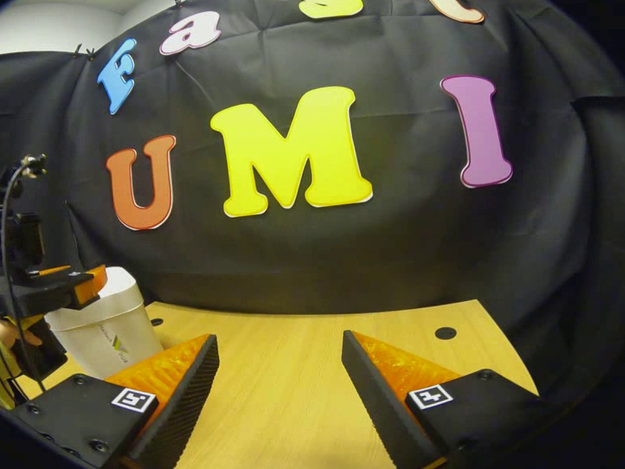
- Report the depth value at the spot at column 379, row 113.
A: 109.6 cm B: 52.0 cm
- B
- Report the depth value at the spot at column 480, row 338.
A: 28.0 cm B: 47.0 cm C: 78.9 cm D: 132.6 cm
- B
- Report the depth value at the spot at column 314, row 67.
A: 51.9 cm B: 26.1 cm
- A
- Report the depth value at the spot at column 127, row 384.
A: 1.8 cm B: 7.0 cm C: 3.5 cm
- B
